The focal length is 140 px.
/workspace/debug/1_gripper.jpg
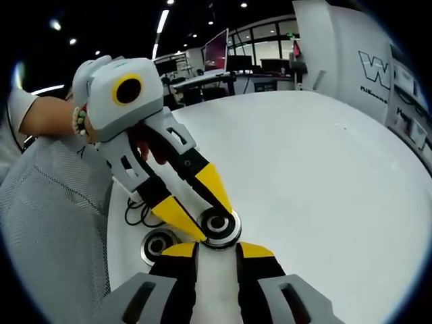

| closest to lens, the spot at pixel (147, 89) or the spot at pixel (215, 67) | the spot at pixel (147, 89) |
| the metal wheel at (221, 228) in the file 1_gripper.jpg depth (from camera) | 0.12 m |
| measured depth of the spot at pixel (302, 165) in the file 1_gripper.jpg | 0.19 m |
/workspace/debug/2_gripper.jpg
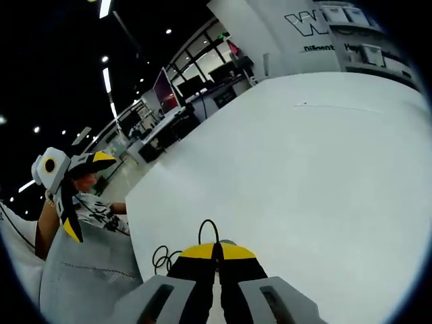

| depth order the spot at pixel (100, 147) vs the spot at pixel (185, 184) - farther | the spot at pixel (100, 147) |
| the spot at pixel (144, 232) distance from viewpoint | 0.28 m |
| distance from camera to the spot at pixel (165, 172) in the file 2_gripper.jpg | 0.45 m |
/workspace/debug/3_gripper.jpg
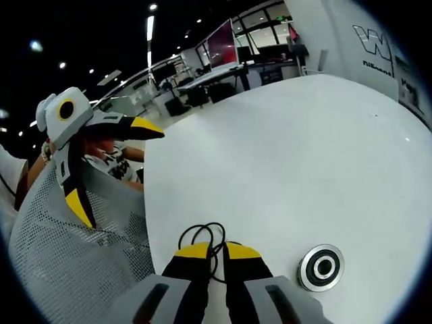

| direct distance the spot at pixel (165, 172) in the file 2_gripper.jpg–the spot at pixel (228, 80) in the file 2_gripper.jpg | 2.31 m |
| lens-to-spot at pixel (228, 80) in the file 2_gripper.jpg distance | 2.09 m |
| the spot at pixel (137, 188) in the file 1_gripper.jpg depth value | 0.10 m |
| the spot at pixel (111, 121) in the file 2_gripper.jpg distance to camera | 4.12 m |
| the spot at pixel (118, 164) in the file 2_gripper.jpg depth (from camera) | 4.40 m |
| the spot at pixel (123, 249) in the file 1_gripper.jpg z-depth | 0.12 m |
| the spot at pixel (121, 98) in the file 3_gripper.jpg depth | 3.87 m |
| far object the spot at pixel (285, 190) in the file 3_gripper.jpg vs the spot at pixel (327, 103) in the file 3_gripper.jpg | the spot at pixel (327, 103) in the file 3_gripper.jpg |
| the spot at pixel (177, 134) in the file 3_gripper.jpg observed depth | 0.39 m |
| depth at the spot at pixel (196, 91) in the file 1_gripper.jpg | 3.01 m |
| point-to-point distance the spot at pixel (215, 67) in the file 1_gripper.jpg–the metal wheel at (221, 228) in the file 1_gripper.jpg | 0.77 m |
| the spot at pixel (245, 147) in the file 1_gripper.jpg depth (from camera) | 0.25 m |
